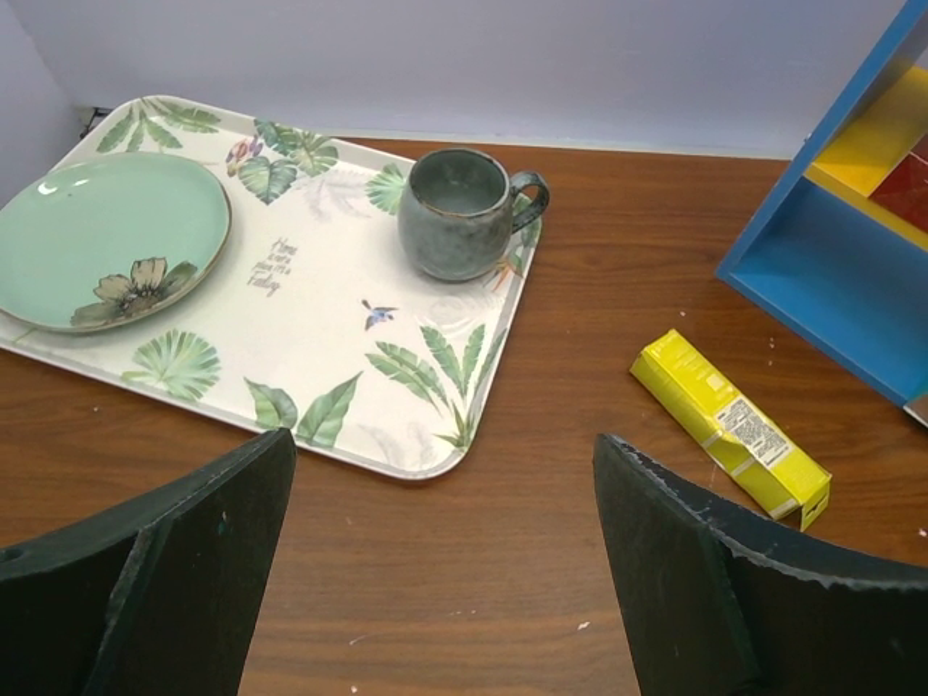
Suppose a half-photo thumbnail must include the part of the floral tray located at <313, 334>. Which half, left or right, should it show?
Left

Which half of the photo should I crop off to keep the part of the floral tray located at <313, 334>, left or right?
Right

